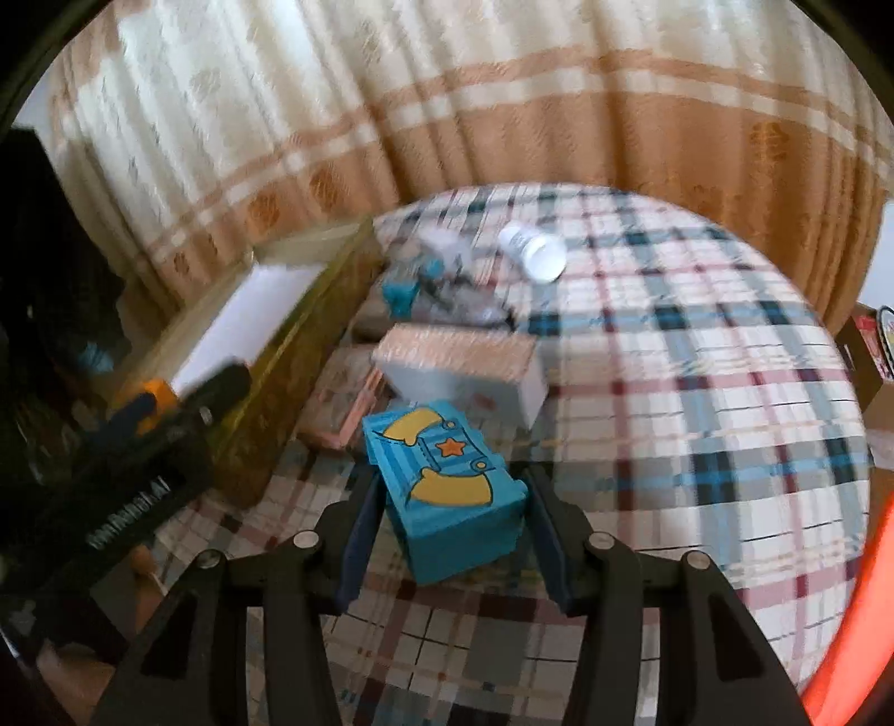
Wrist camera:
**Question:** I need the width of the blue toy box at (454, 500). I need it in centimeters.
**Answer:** Roughly 4.0 cm.

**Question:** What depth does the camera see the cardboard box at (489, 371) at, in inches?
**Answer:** Roughly 5.5 in.

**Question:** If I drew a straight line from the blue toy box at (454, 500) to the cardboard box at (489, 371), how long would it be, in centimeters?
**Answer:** Roughly 5.8 cm.

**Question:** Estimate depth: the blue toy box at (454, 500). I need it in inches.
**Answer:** Roughly 3.9 in.

